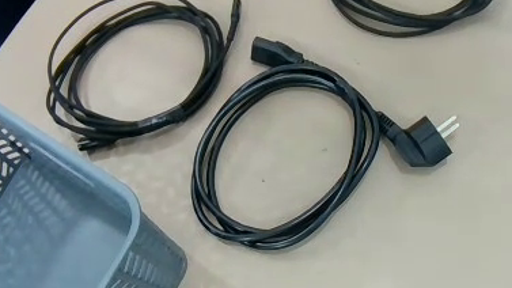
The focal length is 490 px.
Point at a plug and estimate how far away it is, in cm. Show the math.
Position in the image: (421, 147)
Endpoints: (416, 166), (418, 120)
Size in pixels = sqrt((418 - 416)^2 + (166 - 120)^2) = 46 px
Actual size ≈ 3.6 cm
Distance from the camera = focal length * actual size / size in pixels = 490 * 3.6 / 46 = 38.3 cm
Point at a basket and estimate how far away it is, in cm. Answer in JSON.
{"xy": [53, 273], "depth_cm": 38.3}
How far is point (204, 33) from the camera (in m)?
0.435
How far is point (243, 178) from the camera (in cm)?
39.9
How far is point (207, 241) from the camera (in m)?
0.386
